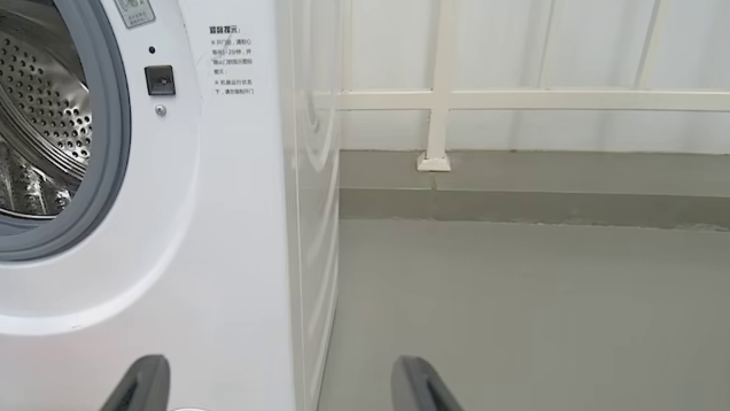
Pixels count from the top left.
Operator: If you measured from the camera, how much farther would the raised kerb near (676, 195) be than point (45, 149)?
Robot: 422 millimetres
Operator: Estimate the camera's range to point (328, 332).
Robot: 804 millimetres
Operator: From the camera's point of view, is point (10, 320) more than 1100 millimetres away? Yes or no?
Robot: No
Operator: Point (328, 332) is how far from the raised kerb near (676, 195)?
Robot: 744 millimetres
